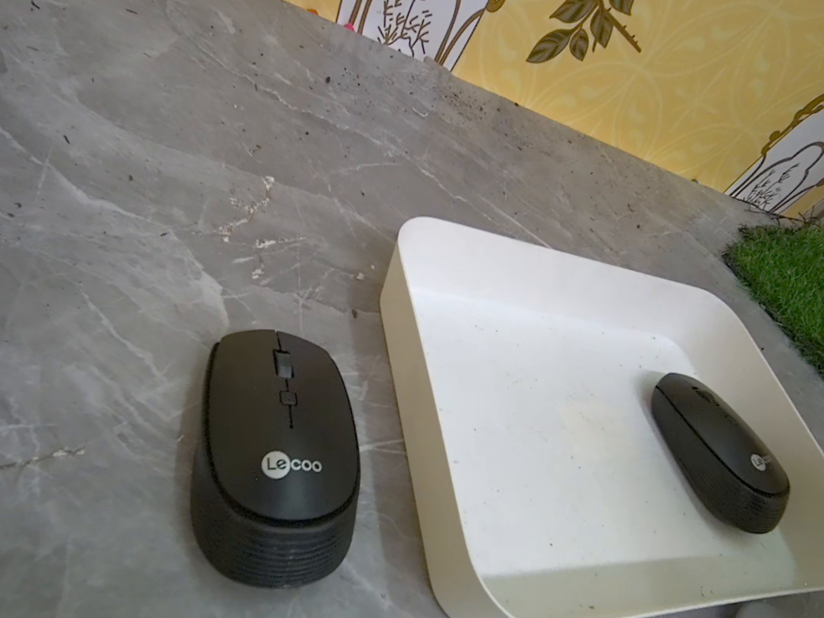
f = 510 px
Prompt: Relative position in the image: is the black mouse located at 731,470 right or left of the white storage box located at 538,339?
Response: Right.

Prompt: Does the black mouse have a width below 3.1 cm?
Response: Nope.

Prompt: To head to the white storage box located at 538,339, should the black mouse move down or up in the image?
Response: Up.

